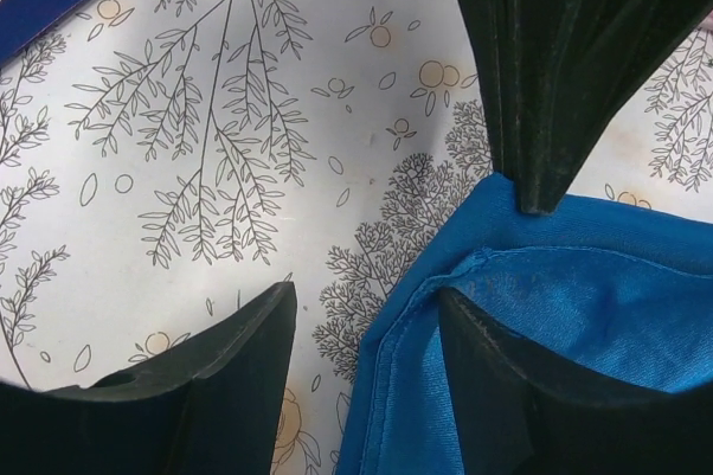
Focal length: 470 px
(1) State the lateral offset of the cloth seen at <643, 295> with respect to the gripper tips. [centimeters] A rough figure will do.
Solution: 11 cm to the right.
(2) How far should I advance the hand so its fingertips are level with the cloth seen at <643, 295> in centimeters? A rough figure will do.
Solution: Around 2 cm.
